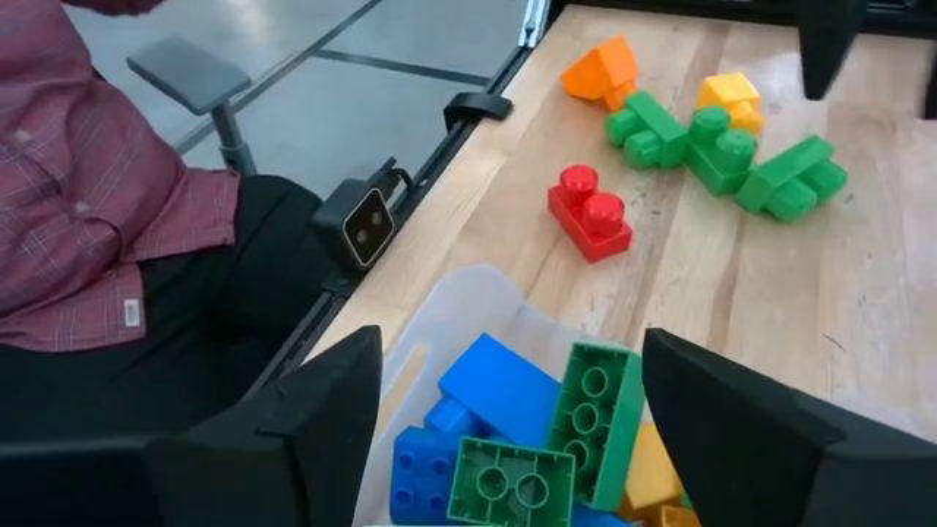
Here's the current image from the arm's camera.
Q1. If I slice the image with a vertical cut through the gripper, which piece, left or right, would not contain the green brick at pixel <600, 407>?
A1. left

Q2. Does moving the yellow brick at pixel <652, 488> a short way to the right in the image take it farther from the blue brick at pixel <425, 447>?
A2. yes

Q3. Which edge of the image, left or right, should be trimmed inward to remove the blue brick at pixel <425, 447> while keeping the yellow brick at pixel <652, 488>?
A3. left

Q4. Were the green brick at pixel <600, 407> moved across to the gripper's other side, would it appear left of the gripper in the image?
A4. yes

